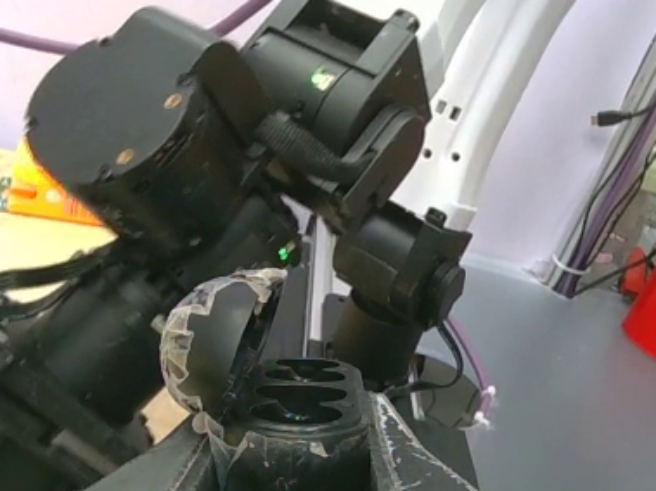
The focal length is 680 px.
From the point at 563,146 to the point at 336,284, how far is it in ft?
0.978

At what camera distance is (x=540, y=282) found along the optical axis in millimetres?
786

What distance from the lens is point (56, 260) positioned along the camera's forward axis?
1.821ft

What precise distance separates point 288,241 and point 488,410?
0.319 meters

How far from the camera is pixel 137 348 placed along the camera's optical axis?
10.07 inches

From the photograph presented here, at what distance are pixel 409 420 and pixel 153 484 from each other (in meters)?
0.415

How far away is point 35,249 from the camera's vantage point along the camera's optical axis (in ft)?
1.834

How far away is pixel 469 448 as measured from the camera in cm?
48.0

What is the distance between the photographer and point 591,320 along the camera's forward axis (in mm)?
738

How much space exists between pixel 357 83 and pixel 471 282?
493mm

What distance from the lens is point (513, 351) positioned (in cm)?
62.6

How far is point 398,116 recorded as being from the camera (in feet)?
0.933

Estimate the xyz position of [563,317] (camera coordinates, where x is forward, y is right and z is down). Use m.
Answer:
(0.726, 0.256, 0.079)

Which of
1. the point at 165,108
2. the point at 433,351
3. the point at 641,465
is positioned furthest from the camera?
the point at 433,351

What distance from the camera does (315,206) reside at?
287 millimetres

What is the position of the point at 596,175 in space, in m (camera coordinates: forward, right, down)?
(0.747, 0.297, -0.077)

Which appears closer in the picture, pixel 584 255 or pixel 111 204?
pixel 111 204

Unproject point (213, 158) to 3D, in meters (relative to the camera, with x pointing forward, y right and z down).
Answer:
(0.231, -0.038, -0.029)

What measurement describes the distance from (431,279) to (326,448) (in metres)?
0.346

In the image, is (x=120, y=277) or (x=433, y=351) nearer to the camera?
(x=120, y=277)

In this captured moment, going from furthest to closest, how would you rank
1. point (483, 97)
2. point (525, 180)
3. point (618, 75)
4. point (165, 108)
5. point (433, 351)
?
point (525, 180), point (618, 75), point (433, 351), point (483, 97), point (165, 108)

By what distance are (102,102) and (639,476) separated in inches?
19.11

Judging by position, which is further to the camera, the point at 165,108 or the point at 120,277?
the point at 120,277
